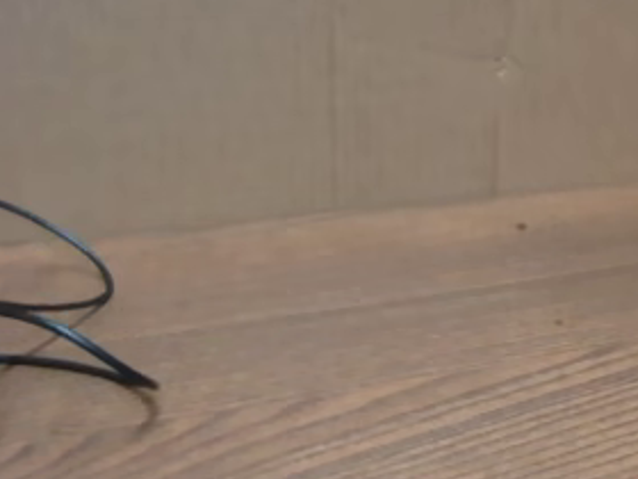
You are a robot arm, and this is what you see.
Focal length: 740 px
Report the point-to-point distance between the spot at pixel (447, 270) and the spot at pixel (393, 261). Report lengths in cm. 4.3 cm
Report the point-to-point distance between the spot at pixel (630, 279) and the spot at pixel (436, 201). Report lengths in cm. 20.1 cm
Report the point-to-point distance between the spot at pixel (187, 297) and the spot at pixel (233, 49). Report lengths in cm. 19.6 cm
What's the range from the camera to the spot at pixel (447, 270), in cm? 54.3 cm
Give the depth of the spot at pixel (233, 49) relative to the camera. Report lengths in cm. 58.9 cm
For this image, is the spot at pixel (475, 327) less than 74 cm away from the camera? Yes
